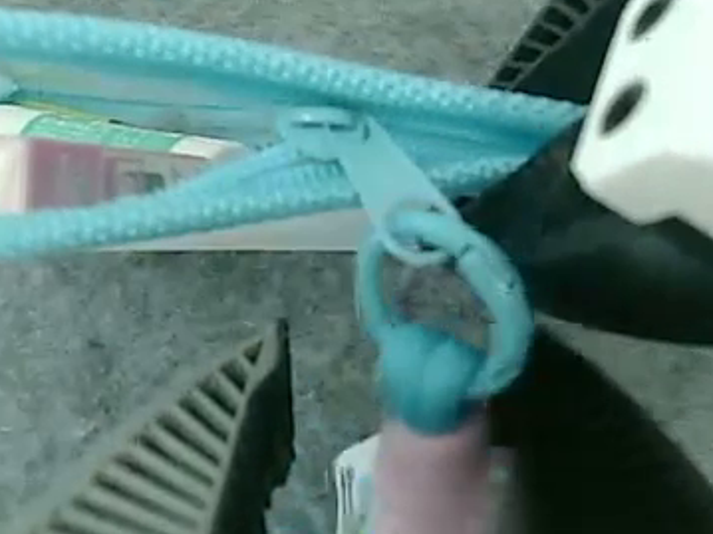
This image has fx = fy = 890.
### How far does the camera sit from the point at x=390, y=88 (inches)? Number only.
4.6

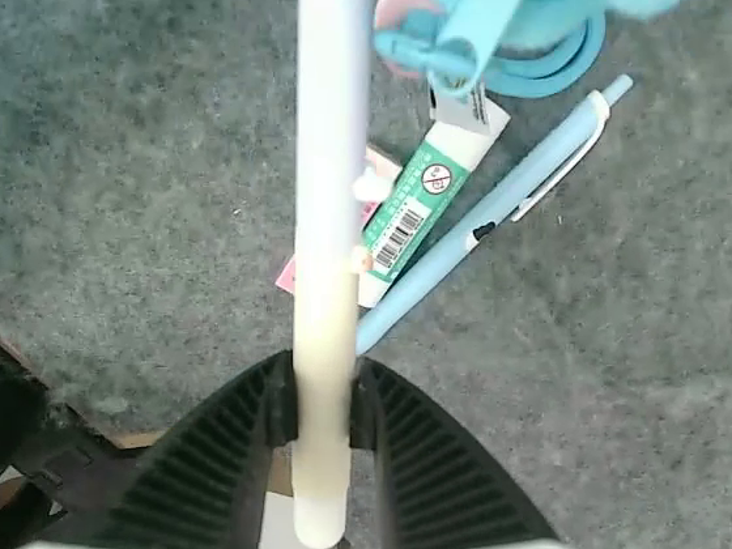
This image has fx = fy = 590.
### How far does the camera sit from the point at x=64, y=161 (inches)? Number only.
8.2

